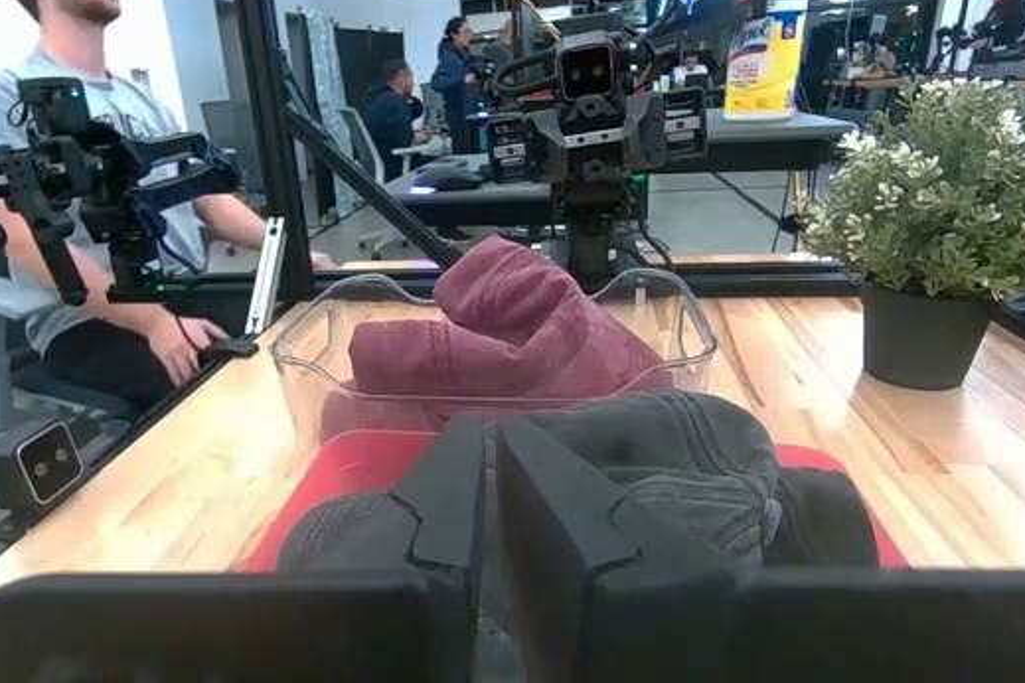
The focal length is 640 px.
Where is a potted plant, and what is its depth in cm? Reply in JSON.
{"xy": [937, 220], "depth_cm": 40.7}
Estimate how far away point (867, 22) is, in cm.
366.9
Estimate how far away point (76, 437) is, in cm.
45.1
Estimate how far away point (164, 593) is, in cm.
3.3
